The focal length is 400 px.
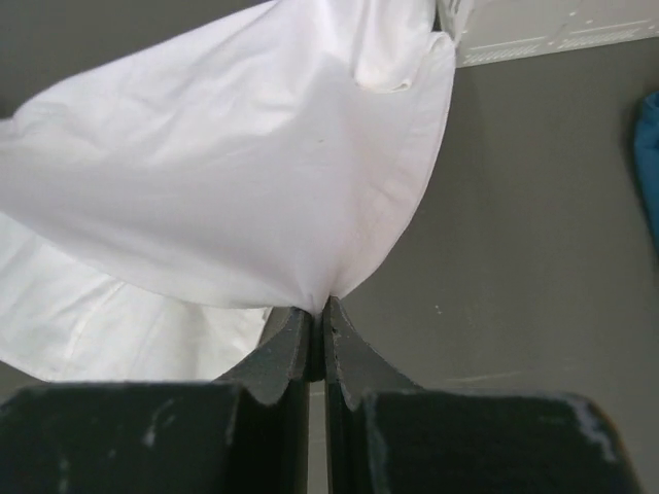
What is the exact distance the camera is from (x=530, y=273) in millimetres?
331

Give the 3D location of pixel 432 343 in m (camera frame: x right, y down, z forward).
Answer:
(0.085, 0.076, 0.331)

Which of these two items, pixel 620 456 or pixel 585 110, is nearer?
pixel 620 456

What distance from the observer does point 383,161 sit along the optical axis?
0.322 m

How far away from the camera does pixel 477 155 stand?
344mm

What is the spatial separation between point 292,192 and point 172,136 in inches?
4.98

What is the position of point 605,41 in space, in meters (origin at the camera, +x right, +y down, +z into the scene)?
(0.235, -0.177, 0.339)

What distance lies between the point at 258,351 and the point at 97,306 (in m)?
0.323

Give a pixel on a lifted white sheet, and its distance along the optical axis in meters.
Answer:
(256, 175), 0.337 meters

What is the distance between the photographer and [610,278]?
325 millimetres

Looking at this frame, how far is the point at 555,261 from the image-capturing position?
0.330m

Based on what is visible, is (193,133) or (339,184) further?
(193,133)

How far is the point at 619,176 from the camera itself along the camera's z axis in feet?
1.090

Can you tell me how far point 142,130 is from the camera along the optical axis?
1.176 ft

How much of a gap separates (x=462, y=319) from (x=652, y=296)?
15.2 cm

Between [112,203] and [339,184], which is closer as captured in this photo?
[339,184]

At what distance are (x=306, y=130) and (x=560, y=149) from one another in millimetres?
216

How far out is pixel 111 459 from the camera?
3.0cm
